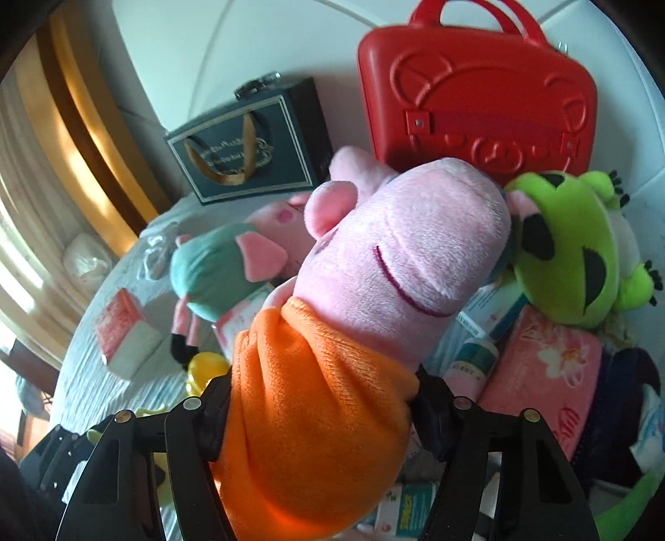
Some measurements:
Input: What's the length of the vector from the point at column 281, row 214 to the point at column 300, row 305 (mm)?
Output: 184 mm
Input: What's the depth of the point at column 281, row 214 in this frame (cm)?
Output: 25.8 cm
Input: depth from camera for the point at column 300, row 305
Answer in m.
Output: 0.097 m
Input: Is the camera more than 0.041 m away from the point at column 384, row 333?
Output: yes
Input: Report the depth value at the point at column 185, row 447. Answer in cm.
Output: 5.3 cm
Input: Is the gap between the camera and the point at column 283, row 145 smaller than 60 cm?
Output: yes
